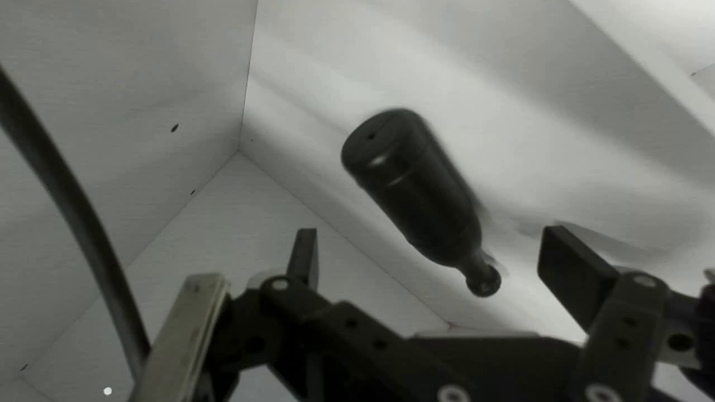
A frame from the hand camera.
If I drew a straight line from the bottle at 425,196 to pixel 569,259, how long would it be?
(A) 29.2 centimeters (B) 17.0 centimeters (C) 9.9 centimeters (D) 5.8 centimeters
D
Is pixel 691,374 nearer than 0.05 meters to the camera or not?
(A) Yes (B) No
B
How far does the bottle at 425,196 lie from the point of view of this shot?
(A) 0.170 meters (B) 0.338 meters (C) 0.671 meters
A
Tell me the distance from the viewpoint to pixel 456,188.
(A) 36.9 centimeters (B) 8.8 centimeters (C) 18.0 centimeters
C
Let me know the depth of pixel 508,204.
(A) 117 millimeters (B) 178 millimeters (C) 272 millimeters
B
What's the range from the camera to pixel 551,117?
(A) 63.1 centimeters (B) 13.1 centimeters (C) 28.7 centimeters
B
